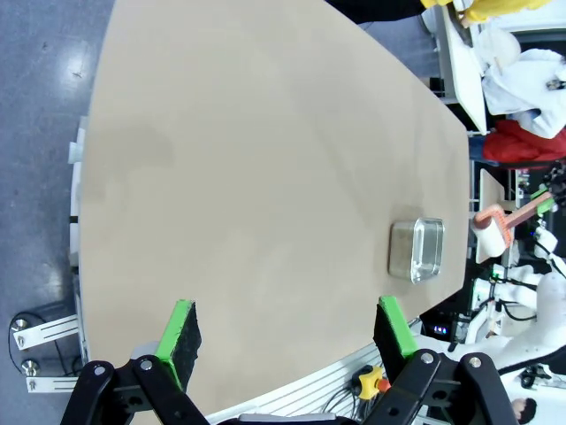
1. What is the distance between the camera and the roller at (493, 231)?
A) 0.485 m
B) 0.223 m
A
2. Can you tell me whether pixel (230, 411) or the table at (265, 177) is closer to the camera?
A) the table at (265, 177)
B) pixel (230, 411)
A
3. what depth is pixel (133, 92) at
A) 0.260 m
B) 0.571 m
A
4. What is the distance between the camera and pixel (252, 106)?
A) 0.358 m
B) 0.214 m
A
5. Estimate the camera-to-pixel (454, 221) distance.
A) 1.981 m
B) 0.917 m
B
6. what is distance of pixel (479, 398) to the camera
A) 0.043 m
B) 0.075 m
B
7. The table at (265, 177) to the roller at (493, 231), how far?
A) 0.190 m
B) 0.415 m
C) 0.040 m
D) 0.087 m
B
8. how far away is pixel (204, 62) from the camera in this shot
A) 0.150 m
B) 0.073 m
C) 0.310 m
C
